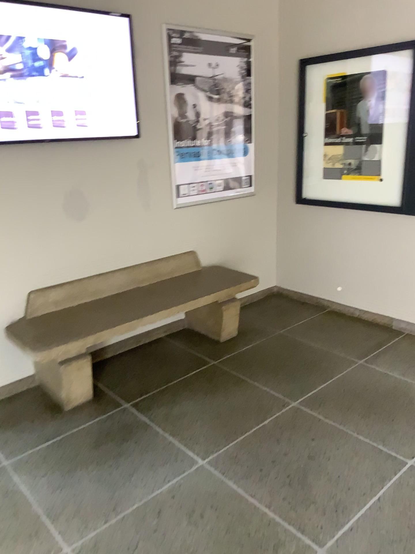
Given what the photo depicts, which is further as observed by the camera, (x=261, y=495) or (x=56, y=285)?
(x=56, y=285)

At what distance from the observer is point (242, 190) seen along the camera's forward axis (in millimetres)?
3863

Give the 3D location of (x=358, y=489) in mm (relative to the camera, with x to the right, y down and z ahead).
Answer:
(650, 931, 1970)

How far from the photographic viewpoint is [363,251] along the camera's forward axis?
363cm

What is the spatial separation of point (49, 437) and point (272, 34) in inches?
132

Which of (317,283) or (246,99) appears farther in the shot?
(317,283)

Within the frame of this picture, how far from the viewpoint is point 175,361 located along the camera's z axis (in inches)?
123

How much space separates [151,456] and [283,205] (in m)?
2.61

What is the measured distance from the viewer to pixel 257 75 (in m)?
3.72

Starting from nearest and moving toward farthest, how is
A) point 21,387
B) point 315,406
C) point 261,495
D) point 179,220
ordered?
point 261,495
point 315,406
point 21,387
point 179,220

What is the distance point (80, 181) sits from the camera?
292cm

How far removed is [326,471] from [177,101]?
254cm

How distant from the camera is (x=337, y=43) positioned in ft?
11.1

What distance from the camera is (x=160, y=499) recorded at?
1967 millimetres

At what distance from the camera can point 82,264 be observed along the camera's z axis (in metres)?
3.05

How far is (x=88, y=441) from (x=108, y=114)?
193 cm

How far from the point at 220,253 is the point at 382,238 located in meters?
1.28

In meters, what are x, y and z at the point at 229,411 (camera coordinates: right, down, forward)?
(0.13, 0.78, 2.56)

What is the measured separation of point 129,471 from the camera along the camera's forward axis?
7.01ft

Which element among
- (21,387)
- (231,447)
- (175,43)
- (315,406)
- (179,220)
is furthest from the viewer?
(179,220)

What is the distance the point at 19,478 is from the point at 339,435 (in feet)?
5.08

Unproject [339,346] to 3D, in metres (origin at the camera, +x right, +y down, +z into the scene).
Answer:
(0.94, 0.53, 3.26)
